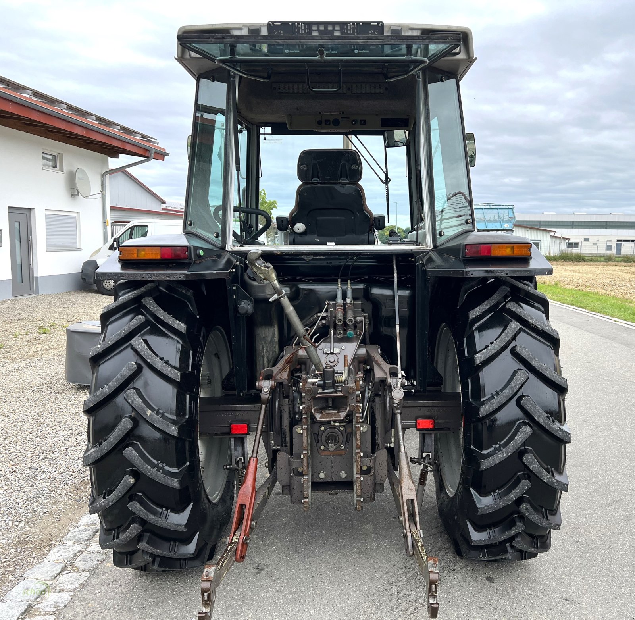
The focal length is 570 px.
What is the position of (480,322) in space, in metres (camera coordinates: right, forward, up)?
(0.77, 2.71, -0.06)

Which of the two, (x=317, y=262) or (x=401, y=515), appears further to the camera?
(x=317, y=262)

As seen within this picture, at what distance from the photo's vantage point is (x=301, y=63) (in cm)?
296

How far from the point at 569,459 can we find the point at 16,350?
7.93 metres

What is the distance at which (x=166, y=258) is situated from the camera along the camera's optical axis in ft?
8.84

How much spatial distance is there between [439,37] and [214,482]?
2707mm

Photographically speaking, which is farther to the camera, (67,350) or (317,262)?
(67,350)

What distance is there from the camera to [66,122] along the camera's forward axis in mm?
14336

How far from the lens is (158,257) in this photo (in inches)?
106

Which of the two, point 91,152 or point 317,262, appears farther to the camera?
point 91,152

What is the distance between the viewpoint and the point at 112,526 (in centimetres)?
253

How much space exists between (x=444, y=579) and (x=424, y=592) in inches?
5.6

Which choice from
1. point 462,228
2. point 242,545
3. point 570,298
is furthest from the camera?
point 570,298

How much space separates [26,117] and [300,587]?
44.0ft

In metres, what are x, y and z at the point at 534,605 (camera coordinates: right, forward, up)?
(1.00, 2.64, -1.37)

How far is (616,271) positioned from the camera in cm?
3369

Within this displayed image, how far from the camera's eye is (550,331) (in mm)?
2666

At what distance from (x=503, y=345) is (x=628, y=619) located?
1334mm

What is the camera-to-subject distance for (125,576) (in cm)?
291

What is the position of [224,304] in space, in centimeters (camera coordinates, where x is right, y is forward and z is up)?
(-53, 326, 3)

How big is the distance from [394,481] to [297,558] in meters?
0.74

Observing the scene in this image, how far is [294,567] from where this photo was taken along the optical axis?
297 centimetres

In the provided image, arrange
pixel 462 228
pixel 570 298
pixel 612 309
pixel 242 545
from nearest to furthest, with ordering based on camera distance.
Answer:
pixel 242 545 < pixel 462 228 < pixel 612 309 < pixel 570 298
